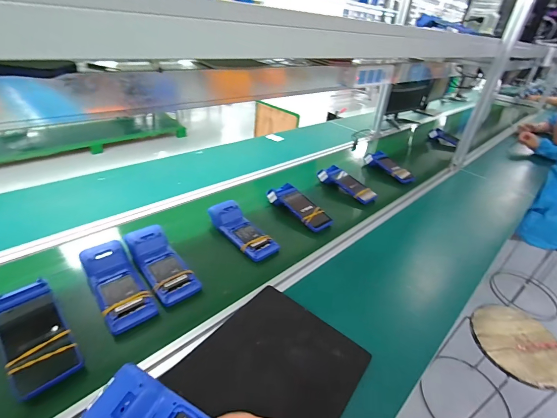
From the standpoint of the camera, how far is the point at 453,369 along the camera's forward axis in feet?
4.195

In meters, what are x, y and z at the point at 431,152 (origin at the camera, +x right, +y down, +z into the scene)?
(1.307, -0.484, 2.393)

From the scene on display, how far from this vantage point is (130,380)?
409 millimetres

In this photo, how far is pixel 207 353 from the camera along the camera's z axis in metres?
0.508

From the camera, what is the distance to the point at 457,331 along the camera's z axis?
132.2cm

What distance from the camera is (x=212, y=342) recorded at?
1.714 feet

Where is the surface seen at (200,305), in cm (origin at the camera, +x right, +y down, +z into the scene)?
(-16.0, 20.0, 61.7)

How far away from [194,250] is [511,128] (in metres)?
2.158

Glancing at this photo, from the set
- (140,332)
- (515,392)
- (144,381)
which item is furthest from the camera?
(515,392)

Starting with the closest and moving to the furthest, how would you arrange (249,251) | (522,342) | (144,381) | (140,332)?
1. (144,381)
2. (140,332)
3. (249,251)
4. (522,342)

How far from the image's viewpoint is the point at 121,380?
1.340ft

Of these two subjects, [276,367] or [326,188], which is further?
[326,188]

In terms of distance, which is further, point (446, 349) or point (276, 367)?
point (446, 349)

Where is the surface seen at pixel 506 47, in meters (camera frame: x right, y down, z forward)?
(0.804, -0.570, 0.967)

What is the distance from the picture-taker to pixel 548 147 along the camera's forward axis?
1394mm

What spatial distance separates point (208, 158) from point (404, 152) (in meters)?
1.486

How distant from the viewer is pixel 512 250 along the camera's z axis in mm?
1595

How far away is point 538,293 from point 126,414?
84.99 inches

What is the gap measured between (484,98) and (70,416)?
1479mm

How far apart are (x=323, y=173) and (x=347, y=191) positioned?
116mm

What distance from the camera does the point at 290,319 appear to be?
55.9 centimetres

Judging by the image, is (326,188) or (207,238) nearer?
(207,238)

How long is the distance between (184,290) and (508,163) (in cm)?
170.8
